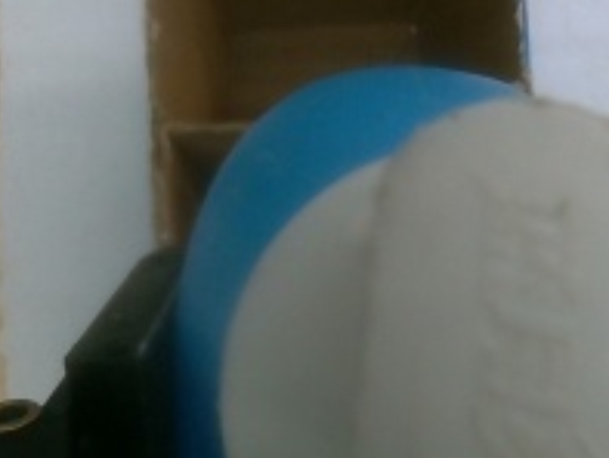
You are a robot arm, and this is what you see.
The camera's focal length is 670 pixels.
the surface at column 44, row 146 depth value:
35.9 centimeters
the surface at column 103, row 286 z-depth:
34.5 centimeters
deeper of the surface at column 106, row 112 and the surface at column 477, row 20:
the surface at column 106, row 112
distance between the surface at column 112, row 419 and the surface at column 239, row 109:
27.5 centimeters
